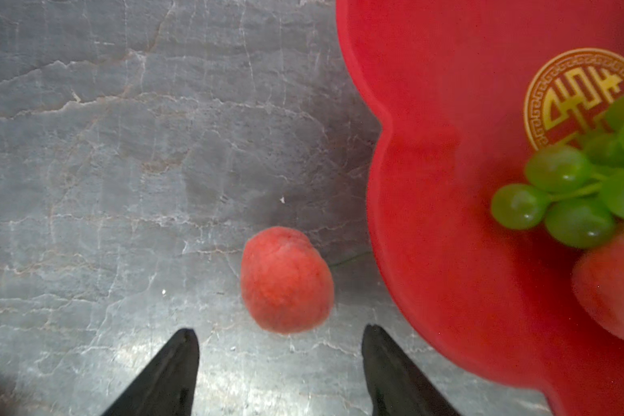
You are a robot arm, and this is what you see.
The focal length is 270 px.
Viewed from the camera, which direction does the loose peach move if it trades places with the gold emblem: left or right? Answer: right
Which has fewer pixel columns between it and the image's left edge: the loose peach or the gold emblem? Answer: the loose peach
